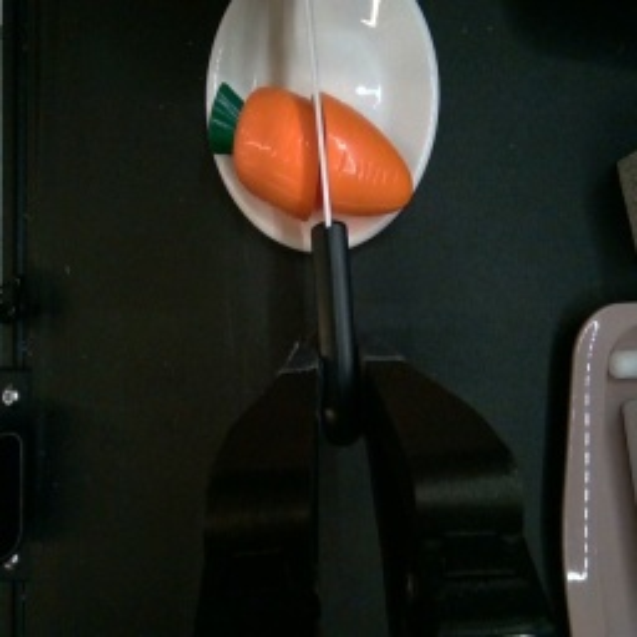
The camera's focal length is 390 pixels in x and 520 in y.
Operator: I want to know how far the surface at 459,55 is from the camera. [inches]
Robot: 6.8
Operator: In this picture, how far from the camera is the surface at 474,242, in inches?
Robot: 6.7
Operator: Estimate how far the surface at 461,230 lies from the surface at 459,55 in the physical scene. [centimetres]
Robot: 5.9
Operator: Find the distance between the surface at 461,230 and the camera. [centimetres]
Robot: 17.0
